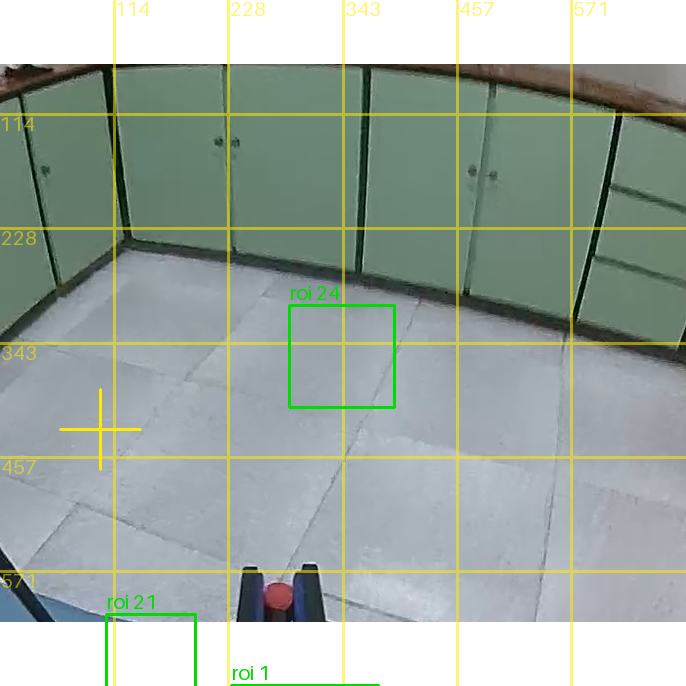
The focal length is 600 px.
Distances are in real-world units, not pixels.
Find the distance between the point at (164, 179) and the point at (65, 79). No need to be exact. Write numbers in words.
Fifty-three centimetres.
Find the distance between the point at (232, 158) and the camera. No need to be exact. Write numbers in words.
One hundred ninety-three centimetres.
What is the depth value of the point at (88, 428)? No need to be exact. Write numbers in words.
One hundred thirty-nine centimetres.
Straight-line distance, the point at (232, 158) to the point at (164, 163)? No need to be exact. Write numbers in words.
Twenty-seven centimetres.
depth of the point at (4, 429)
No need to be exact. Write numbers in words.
One hundred thirty-six centimetres.
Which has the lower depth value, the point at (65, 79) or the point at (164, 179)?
The point at (65, 79).
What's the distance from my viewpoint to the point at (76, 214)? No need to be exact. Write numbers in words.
One hundred ninety-one centimetres.
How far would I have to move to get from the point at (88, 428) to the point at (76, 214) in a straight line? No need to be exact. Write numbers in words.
Eighty-nine centimetres.
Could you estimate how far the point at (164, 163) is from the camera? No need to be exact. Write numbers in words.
Two hundred two centimetres.
